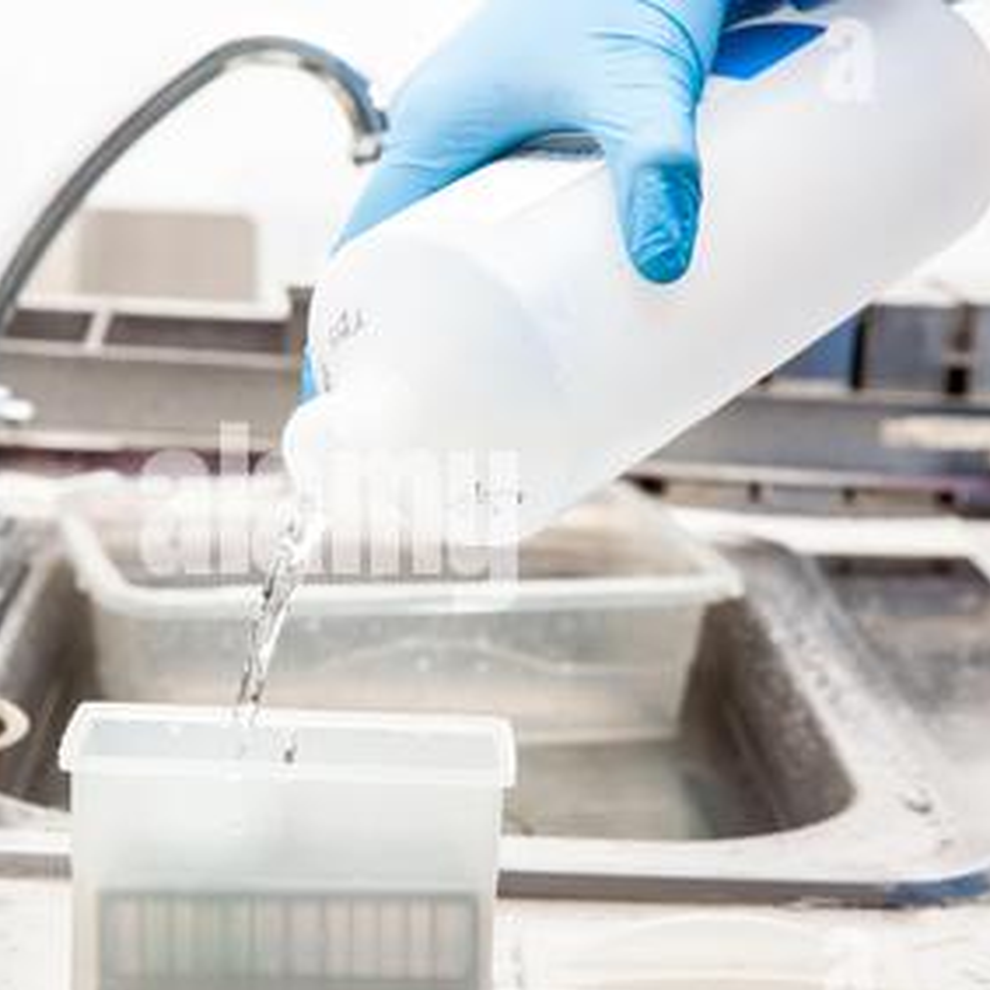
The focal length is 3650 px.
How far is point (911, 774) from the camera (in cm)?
158.8
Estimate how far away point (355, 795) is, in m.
1.169
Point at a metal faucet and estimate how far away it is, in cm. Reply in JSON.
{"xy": [68, 201], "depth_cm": 168.5}
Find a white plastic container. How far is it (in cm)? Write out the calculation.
Pixel: (400, 624)
Edges: (78, 582), (694, 638)
Span in pixels = sqrt((694 - 78)**2 + (638 - 582)**2) = 619 px
Physical span ~ 30.5 cm
Depth = focal length * physical span / span in pixels = 3650 * 30.5 / 619 = 179.8 cm
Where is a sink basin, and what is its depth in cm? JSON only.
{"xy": [592, 802], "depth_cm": 173.8}
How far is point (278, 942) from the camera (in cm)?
117.8
